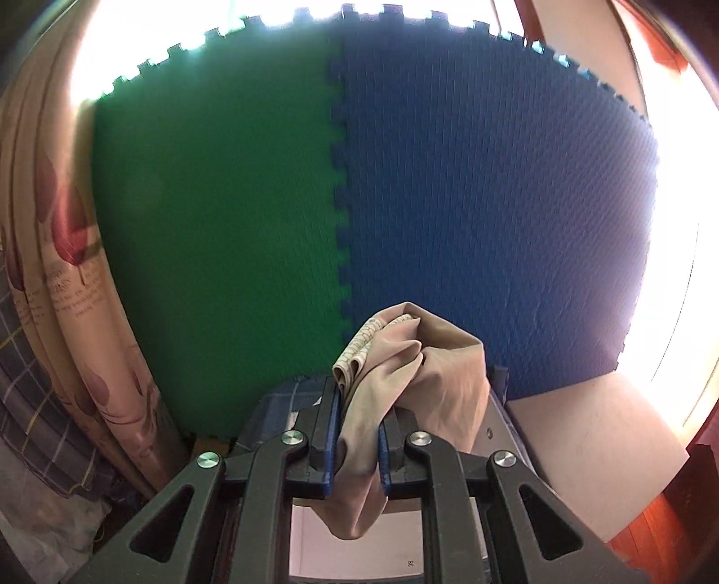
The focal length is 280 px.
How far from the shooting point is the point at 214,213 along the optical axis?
0.443 metres

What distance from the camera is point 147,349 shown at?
0.569 m

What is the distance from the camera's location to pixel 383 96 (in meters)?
0.337

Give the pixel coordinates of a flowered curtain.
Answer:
[67, 269]

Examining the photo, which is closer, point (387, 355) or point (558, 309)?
point (387, 355)

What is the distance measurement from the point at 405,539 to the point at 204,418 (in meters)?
0.636

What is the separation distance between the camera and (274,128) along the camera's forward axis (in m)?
0.362

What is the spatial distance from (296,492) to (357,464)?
3.2cm

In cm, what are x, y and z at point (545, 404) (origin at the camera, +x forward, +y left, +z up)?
(49.1, -43.4, -21.3)

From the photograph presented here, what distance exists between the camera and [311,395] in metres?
0.535

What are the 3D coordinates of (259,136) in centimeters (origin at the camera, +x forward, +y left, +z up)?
(36.9, 15.5, 28.4)

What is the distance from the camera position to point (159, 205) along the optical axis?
419 mm

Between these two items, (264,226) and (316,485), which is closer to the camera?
(316,485)

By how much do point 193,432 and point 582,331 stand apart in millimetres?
1217

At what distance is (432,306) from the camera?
1.854 ft

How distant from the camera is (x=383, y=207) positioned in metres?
0.458

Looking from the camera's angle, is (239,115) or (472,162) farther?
(472,162)

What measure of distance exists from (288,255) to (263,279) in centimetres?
7.1
